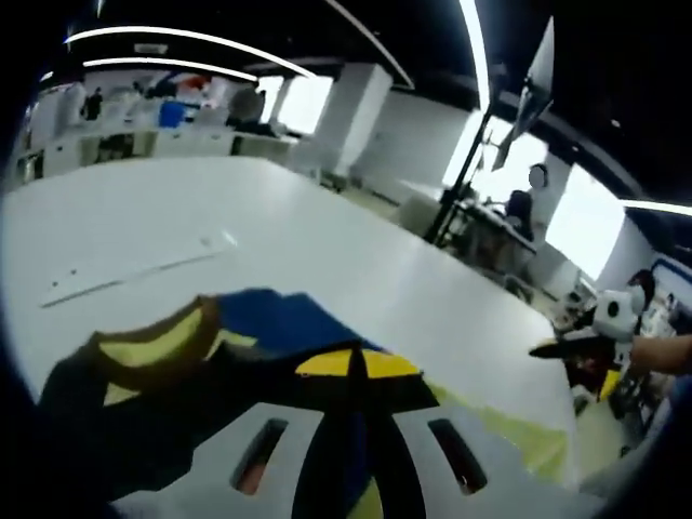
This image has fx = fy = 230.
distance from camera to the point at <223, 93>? 150.4 in
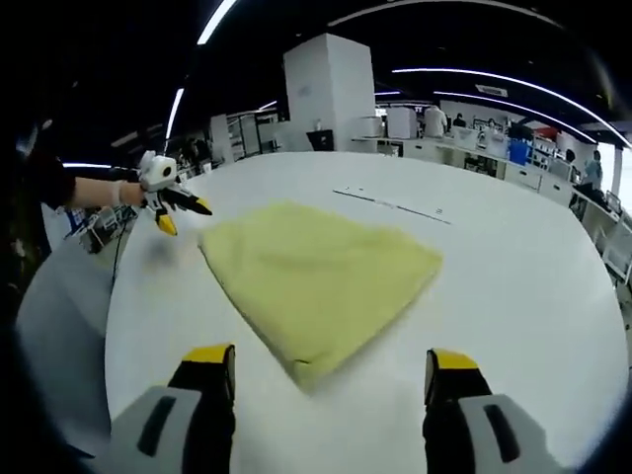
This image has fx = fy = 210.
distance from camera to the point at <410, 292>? 7.7 in
